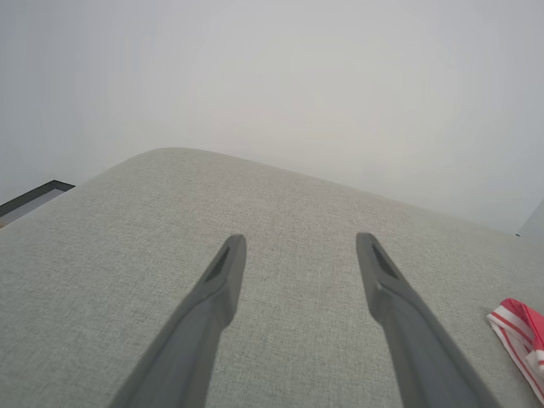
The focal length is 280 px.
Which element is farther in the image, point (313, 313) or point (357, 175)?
point (357, 175)

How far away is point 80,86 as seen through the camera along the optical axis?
68.4cm

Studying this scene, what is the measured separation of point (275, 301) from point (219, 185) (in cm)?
20.6

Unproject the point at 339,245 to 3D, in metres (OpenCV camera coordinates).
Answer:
(0.077, 0.047, 0.308)

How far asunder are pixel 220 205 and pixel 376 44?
1.409ft

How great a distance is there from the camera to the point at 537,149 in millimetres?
520

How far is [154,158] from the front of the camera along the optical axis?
45.9cm

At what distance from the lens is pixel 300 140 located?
0.625m

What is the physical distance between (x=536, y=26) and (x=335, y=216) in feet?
1.687

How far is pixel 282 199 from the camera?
0.381 meters

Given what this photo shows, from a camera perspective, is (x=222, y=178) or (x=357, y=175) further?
(x=357, y=175)

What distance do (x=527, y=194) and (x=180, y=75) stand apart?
0.843 m

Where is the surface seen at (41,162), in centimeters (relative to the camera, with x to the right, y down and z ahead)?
(-64.0, -11.5, 82.2)

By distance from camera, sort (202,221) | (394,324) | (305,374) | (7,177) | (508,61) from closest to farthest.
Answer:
(394,324) → (305,374) → (202,221) → (508,61) → (7,177)

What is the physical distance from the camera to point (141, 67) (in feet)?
2.068

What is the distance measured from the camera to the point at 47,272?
25.6cm

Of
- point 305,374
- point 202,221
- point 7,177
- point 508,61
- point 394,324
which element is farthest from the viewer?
point 7,177

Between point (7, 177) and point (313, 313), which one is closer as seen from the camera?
point (313, 313)

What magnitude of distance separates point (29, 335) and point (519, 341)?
1.290ft

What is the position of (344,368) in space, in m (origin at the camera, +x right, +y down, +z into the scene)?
(0.054, 0.123, 0.204)

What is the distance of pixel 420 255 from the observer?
0.307 metres

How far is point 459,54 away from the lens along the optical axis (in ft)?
1.544

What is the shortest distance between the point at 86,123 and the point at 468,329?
871 mm
